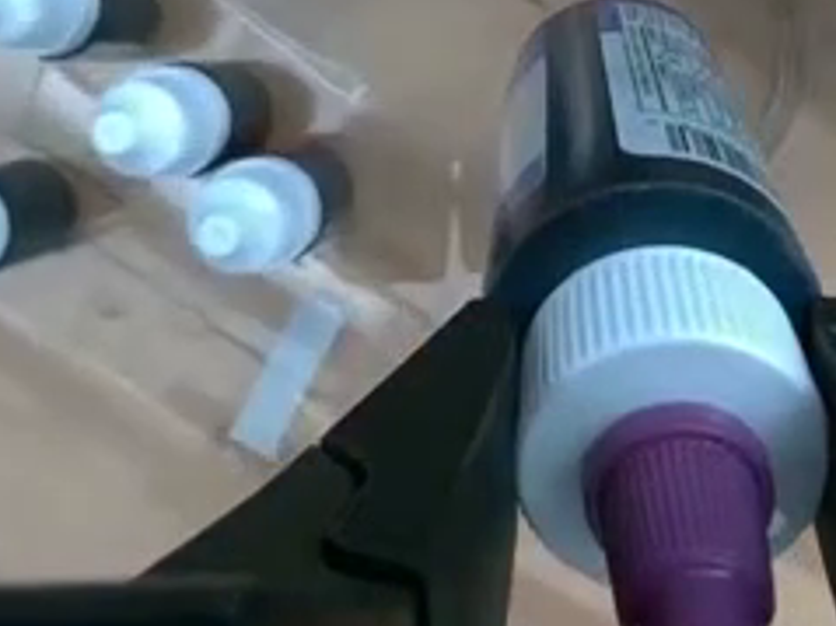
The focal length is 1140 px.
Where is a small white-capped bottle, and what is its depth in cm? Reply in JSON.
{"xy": [47, 1], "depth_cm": 16.8}
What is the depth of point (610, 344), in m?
0.091
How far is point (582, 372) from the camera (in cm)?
9.1
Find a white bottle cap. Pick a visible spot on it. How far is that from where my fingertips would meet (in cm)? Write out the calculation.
Where the fingertips would meet: pixel (660, 343), depth ≈ 10.9 cm
White bottle cap: pixel (257, 204), depth ≈ 17.1 cm
Forward = object depth - fingertip depth = 17.1 - 10.9 = 6.2 cm
Right of the fingertips ≈ -5.5 cm
Down from the fingertips ≈ -1.0 cm
Total distance = √(forward² + right² + down²) = √(6.2² + (-5.5)² + (-1.0)²) = 8.3 cm
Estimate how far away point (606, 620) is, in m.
0.218
